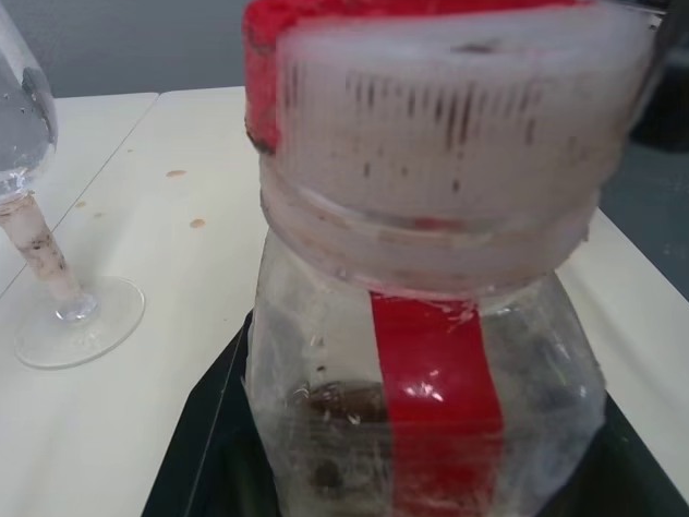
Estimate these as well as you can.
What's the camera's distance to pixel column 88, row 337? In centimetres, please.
I'd estimate 23.8 cm.
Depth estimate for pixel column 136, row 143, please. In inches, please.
The depth is 17.4 in.
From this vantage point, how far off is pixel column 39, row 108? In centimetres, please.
Pixel column 39, row 108 sits about 17.2 cm away.
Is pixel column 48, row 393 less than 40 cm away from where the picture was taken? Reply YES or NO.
YES
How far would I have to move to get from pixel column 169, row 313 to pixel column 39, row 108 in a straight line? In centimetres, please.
That's roughly 12.3 cm.
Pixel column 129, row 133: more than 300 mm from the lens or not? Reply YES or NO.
YES
